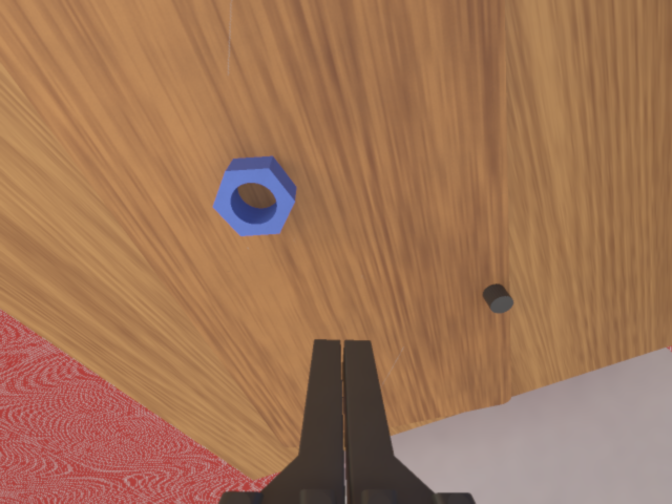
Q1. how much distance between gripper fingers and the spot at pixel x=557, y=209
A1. 7.5 in.

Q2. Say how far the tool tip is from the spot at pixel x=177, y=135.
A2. 5.9 in.

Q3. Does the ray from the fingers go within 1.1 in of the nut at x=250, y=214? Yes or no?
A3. No.

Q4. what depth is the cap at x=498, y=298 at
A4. 9.5 in.

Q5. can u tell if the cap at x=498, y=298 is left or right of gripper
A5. Right.

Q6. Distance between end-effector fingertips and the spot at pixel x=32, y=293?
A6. 9.8 in.

